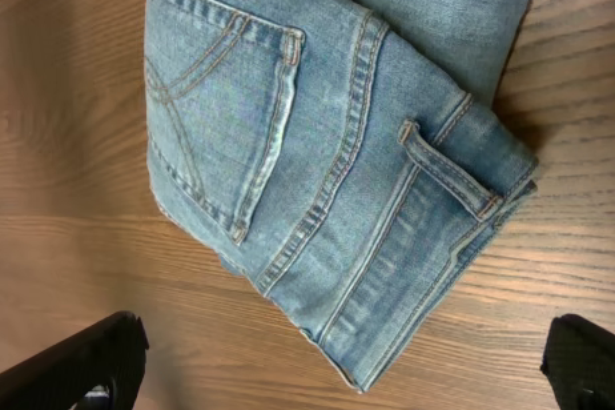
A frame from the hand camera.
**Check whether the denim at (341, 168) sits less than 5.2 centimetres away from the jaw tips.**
No.

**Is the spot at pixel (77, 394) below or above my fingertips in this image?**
Below.

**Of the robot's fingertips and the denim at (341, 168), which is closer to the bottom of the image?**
The robot's fingertips.

